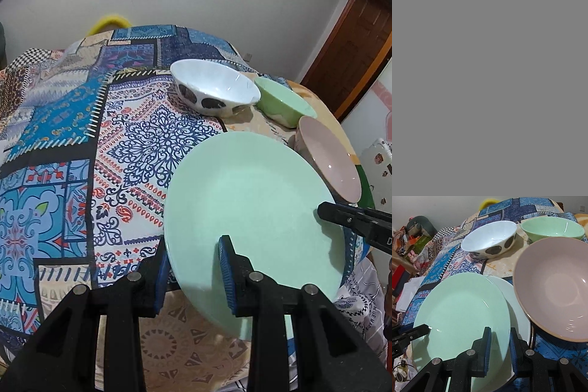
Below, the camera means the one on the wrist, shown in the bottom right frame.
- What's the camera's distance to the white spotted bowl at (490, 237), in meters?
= 0.294
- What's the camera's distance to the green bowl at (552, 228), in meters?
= 0.219
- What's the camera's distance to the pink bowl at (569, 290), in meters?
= 0.141
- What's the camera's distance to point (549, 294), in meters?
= 0.151
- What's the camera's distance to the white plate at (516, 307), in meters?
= 0.138
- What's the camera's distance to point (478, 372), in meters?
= 0.061
